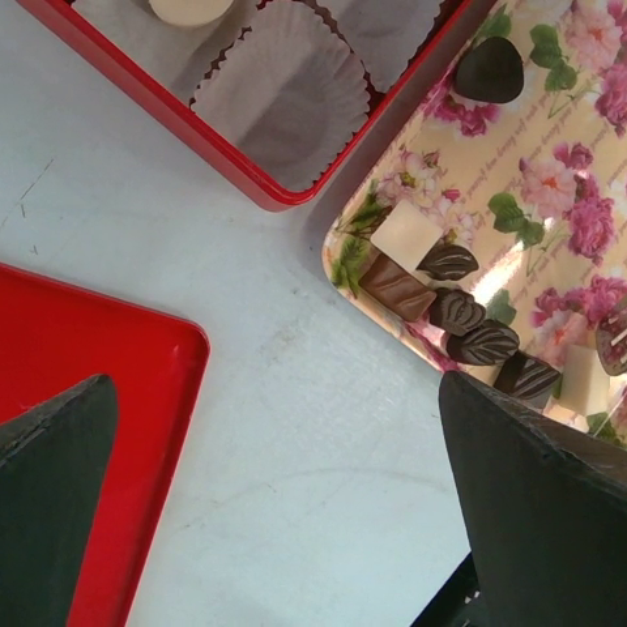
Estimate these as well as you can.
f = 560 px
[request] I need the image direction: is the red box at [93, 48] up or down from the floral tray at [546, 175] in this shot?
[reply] up
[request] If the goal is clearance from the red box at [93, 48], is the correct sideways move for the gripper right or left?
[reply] right
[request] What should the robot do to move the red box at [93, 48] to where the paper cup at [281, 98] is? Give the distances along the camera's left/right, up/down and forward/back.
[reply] right by 3.0 inches, down by 0.1 inches and forward by 1.9 inches
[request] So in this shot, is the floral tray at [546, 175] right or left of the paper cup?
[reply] right
